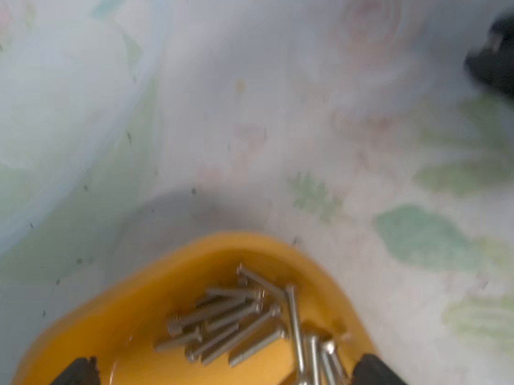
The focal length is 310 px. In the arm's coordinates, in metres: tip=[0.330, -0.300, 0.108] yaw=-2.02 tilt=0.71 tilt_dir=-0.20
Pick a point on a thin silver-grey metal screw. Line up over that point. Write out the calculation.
Thin silver-grey metal screw: at (238, 356)
Where the gripper would land: (257, 310)
Error right in the picture: about -0.011 m
Error up in the picture: about -0.023 m
Picture right, in the arm's axes = (cos(yaw), sin(yaw)) = (cos(-2.02), sin(-2.02)) = (-0.434, -0.901)
Picture up, in the arm's axes = (-sin(yaw), cos(yaw)) = (0.901, -0.434)
Move = error right * picture right + error up * picture up = -0.011 * (-0.434, -0.901) + (-0.023) * (0.901, -0.434) = (-0.016, 0.020) m
New position = tip + move = (0.330, -0.300) + (-0.016, 0.020) = (0.314, -0.280) m
Length of the move = sqrt((-0.016)^2 + 0.020^2) = 0.026 m
Lined up already (within 0.02 m)? 0.026 >= 0.02, so no
